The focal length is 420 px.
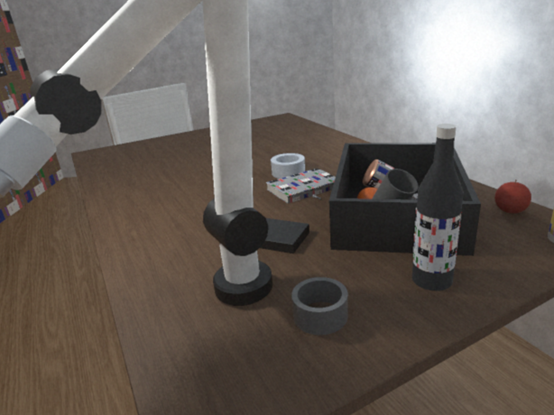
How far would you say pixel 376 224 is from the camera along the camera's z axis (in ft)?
2.867

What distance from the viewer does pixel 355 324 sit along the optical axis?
0.706 meters

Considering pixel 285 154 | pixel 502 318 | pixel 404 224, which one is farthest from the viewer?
pixel 285 154

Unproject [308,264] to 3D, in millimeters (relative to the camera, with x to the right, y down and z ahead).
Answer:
(66, 120, 882)

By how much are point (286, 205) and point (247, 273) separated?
40.5 cm

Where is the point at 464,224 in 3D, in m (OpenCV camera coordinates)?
(0.378, 0.034, 0.830)

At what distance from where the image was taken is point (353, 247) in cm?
91.1

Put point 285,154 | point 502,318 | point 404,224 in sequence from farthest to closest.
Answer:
point 285,154, point 404,224, point 502,318

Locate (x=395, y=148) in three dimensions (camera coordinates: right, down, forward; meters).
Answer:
(0.338, -0.168, 1.183)

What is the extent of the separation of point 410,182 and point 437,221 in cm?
25.2

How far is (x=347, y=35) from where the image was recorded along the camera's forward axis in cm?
200.7

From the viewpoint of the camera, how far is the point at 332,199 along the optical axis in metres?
0.878

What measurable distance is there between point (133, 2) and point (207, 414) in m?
0.575

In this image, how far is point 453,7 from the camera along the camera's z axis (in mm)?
1440

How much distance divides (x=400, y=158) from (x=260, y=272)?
0.603 m

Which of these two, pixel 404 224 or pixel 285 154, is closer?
pixel 404 224

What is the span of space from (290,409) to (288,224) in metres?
0.488

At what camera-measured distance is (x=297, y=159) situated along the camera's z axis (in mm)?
1377

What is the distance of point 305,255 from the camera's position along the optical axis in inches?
35.99

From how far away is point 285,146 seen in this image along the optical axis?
5.353 ft

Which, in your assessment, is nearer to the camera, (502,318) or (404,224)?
(502,318)

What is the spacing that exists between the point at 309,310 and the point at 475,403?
97.4 cm
